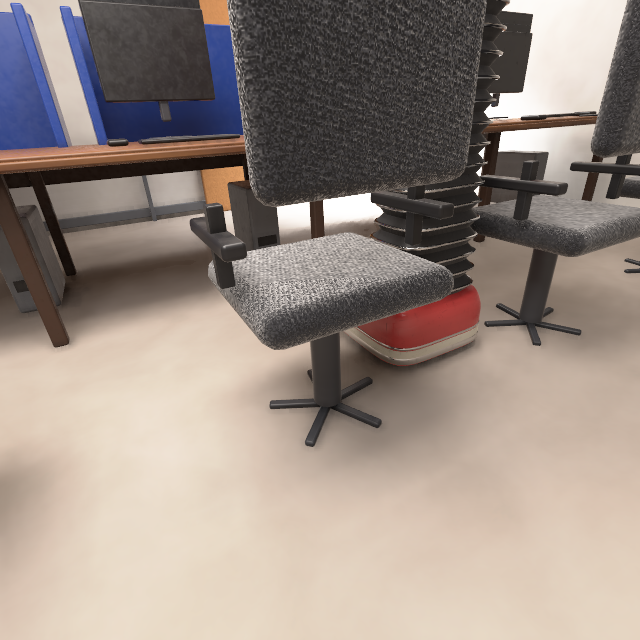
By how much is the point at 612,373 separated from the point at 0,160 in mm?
2188

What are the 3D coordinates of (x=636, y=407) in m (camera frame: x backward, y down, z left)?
(-1.150, 0.266, -0.960)

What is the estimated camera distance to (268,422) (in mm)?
1170

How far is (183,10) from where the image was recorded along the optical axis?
197.2cm

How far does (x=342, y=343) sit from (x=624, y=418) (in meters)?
0.939

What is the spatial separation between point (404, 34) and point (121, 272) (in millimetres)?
2382

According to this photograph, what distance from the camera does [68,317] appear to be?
1.919 m

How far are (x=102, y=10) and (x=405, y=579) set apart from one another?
8.468ft

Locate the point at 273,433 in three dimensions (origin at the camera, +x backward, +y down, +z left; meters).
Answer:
(-1.127, 0.337, 0.138)

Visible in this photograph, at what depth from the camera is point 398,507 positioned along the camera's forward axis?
893mm

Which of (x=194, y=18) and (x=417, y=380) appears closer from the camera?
(x=417, y=380)

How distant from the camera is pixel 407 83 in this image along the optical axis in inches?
25.55

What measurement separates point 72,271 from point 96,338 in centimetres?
106.8

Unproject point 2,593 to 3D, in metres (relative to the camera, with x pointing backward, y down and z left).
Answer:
(-0.766, 0.553, 0.642)

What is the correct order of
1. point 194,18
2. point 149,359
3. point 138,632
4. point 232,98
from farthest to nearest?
point 232,98, point 194,18, point 149,359, point 138,632

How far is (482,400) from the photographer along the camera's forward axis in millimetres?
1212

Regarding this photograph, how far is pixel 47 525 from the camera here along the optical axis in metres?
0.895

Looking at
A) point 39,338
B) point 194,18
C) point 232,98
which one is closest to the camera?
point 39,338

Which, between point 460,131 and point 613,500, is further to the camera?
point 613,500

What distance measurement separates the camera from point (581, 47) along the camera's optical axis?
10.844 ft

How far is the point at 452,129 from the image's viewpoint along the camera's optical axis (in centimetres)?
73.1

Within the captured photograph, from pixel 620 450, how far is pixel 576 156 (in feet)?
11.669
